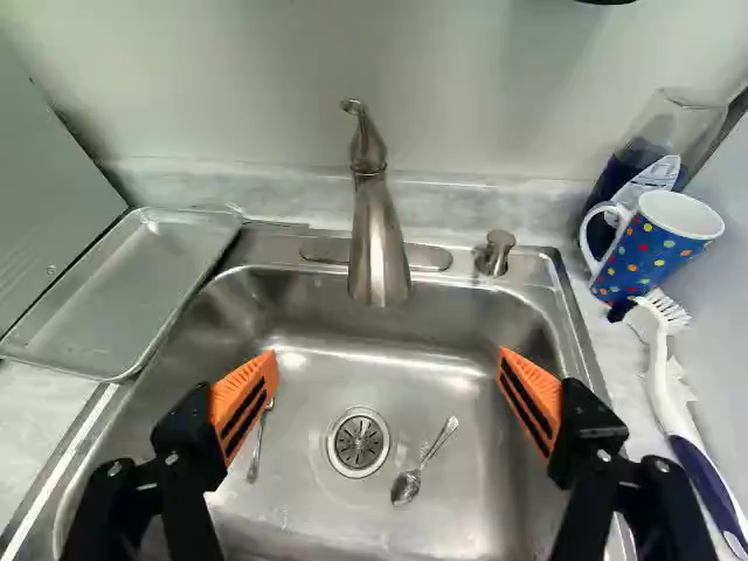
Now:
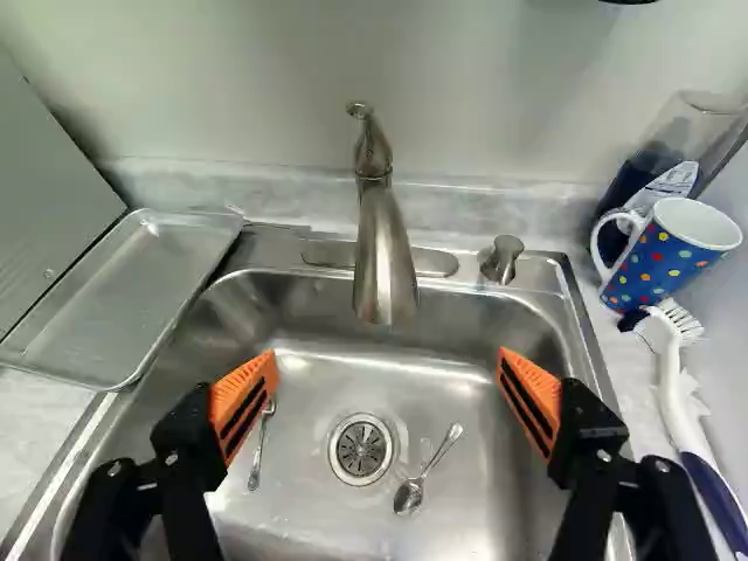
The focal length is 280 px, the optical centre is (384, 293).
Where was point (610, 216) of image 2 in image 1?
[598, 209]
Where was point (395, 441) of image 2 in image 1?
[392, 434]
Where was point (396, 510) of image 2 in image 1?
[394, 500]
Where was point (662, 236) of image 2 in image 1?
[646, 227]
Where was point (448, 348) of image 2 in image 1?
[444, 343]
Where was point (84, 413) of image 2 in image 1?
[86, 404]
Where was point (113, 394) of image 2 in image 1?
[115, 385]
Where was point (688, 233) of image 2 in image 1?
[672, 223]
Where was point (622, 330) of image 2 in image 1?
[611, 320]
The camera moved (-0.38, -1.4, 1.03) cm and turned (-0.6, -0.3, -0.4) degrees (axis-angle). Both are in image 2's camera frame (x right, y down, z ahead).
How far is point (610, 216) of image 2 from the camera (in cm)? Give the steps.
In image 1: (598, 209)
Lens distortion: small
With the camera's turn undone = (598, 209) rotated by (0.6, 0.3, 0.4) degrees = (602, 207)
Disparity in y = 207 - 216 = -9 px, too small to triangulate
Depth ≈ 34.1 cm
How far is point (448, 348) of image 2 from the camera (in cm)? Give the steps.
In image 1: (444, 343)
Lens distortion: small
With the camera's turn undone = (444, 343) rotated by (0.6, 0.3, 0.4) degrees = (445, 340)
Disparity in y = 340 - 348 = -8 px, too small to triangulate
Depth ≈ 52.9 cm
